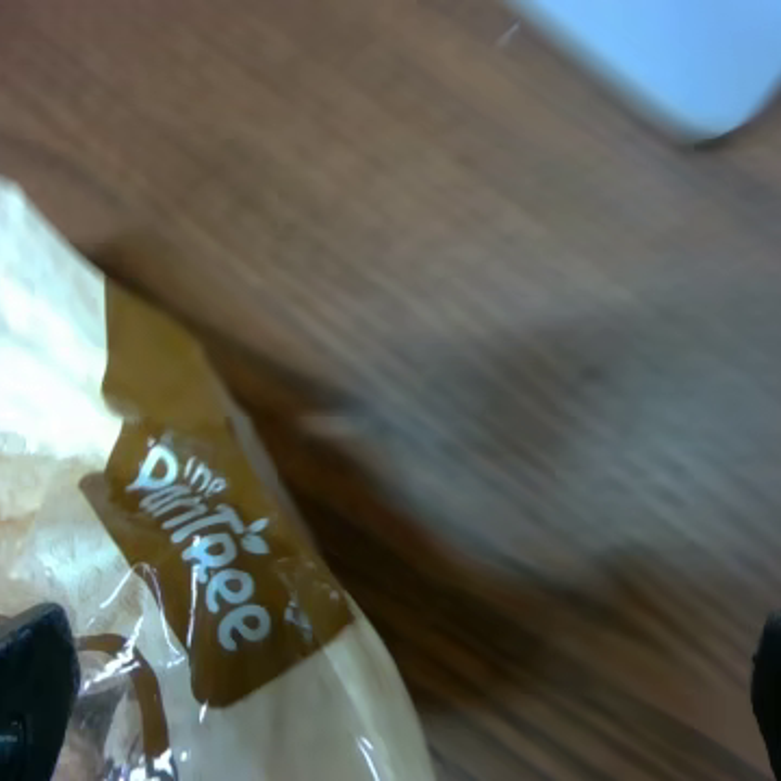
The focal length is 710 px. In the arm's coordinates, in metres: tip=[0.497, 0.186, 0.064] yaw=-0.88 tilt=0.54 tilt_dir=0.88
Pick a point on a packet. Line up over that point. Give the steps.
Packet: pixel (85, 497)
Spot straight below the gripper: (442, 570)
Gap right in the image: about -0.069 m
Gap up in the image: about 0.017 m
Image right, in the arm's axes = (cos(yaw), sin(yaw)) = (cos(-0.88), sin(-0.88)) = (0.637, -0.771)
Image up, in the arm's axes = (-sin(yaw), cos(yaw)) = (0.771, 0.637)
Move = gap right * image right + gap up * image up = -0.069 * (0.637, -0.771) + 0.017 * (0.771, 0.637) = (-0.031, 0.064) m
New position = tip + move = (0.497, 0.186) + (-0.031, 0.064) = (0.466, 0.250) m
Length of the move = sqrt((-0.031)^2 + 0.064^2) = 0.071 m
Already lined up (within 0.02 m)? 0.071 >= 0.02, so no
